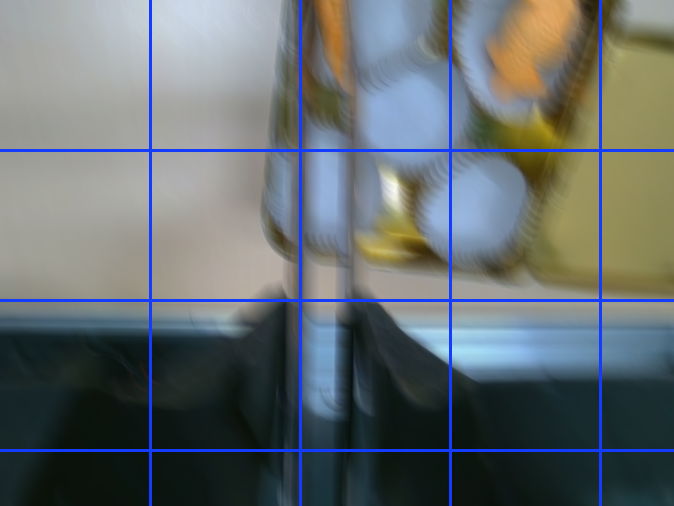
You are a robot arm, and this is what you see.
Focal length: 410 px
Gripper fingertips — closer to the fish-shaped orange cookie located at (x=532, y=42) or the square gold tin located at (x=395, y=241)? the square gold tin
